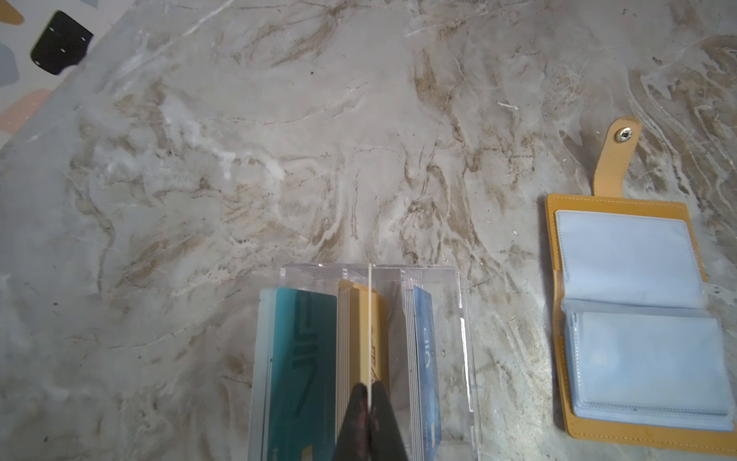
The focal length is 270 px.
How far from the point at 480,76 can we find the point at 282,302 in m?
0.253

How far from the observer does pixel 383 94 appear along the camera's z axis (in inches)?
10.01

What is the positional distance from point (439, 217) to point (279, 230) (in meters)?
0.128

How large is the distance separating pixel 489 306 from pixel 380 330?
95mm

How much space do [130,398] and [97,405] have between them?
0.078ft

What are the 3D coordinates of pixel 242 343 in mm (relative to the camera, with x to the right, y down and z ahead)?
(-91, 77, 193)

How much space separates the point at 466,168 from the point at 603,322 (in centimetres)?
13.8

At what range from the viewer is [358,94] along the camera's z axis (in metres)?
0.255

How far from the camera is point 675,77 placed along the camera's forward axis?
250mm

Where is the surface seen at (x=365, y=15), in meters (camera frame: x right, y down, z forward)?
(-0.003, -0.200, 0.284)

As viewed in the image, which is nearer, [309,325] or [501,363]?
[309,325]

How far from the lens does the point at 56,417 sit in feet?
0.596

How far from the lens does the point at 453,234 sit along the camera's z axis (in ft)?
0.697

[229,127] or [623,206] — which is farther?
[229,127]

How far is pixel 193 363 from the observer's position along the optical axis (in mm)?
190

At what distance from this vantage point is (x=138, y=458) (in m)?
0.173

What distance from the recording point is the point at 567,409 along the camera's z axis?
6.68 inches

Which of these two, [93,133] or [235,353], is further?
[93,133]

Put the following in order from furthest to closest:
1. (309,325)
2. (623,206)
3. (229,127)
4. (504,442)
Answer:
(229,127) > (623,206) > (504,442) > (309,325)

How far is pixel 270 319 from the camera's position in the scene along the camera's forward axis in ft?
0.395

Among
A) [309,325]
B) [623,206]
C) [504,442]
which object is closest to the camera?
[309,325]

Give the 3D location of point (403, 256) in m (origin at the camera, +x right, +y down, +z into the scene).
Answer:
(0.027, 0.020, 0.208)

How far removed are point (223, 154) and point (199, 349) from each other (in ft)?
0.491
